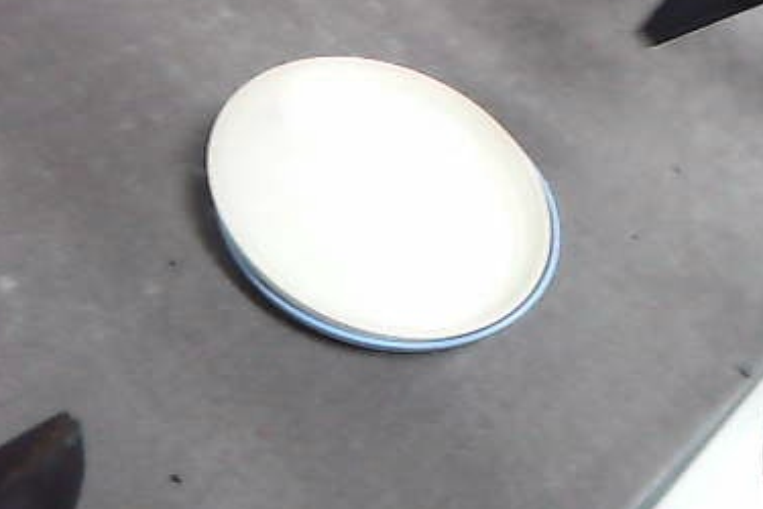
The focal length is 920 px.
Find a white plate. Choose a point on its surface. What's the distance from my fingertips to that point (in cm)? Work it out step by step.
Where the fingertips would meet: pixel (435, 435), depth: about 12.3 cm
White plate: pixel (379, 206), depth: about 54.3 cm
Ahead = object depth - fingertip depth = 54.3 - 12.3 = 42.0 cm
Right of the fingertips: about -3.0 cm
Down from the fingertips: about -3.3 cm
Total distance = sqrt(ahead^2 + right^2 + down^2) = sqrt(42.0^2 + (-3.0)^2 + (-3.3)^2) = 42.2 cm
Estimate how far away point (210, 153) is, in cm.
50.5
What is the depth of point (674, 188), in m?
0.632
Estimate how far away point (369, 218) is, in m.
0.536
